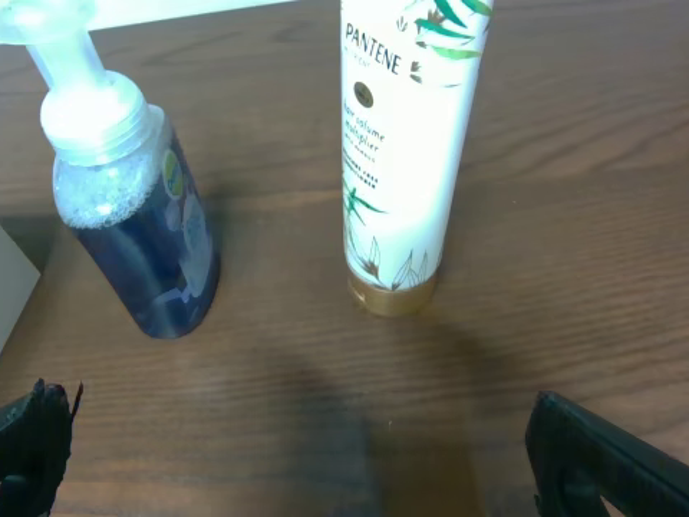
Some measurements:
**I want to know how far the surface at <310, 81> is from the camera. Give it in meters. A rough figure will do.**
Roughly 0.41 meters from the viewpoint.

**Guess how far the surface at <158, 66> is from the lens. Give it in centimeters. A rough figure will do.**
45 centimeters or so.

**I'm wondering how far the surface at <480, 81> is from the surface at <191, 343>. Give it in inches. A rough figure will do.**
approx 12 inches

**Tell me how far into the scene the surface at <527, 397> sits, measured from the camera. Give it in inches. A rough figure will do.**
About 9 inches.

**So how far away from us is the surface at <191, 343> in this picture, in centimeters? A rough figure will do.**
The camera is 25 centimeters from the surface at <191, 343>.

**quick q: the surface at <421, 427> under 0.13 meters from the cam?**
Nope.

